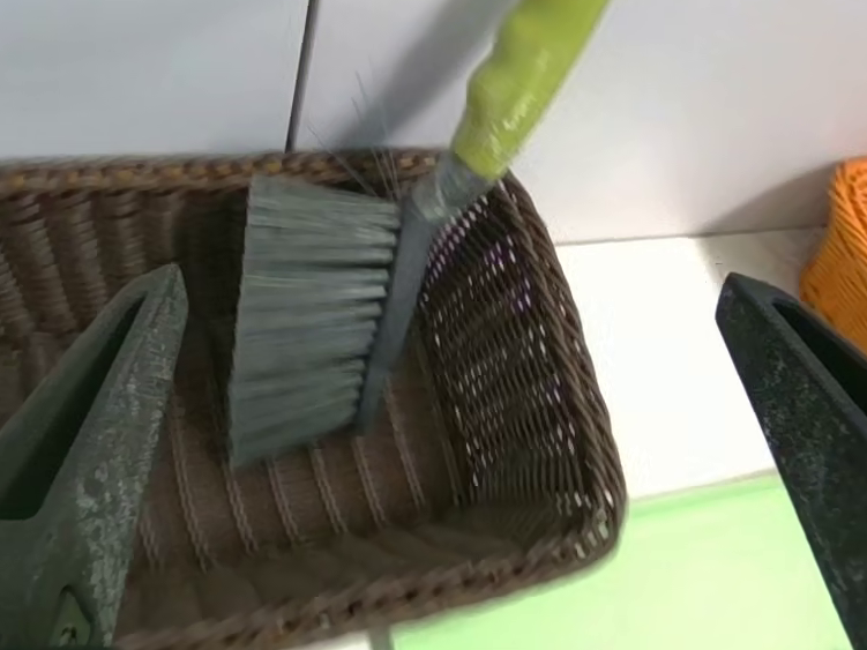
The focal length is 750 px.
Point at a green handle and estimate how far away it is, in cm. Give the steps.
Position in the image: (517, 77)
Edge pixels: (513, 9), (582, 47)
Apparent size = √((582 - 513)² + (47 - 9)²) = 79 px
Actual size ≈ 2.4 cm
Distance = focal length · actual size / apparent size = 750 · 2.4 / 79 = 22.8 cm
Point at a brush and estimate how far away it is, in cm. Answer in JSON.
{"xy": [338, 245], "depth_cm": 28.1}
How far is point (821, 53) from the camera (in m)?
0.355
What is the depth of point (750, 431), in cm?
45.3
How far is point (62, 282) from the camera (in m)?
0.349
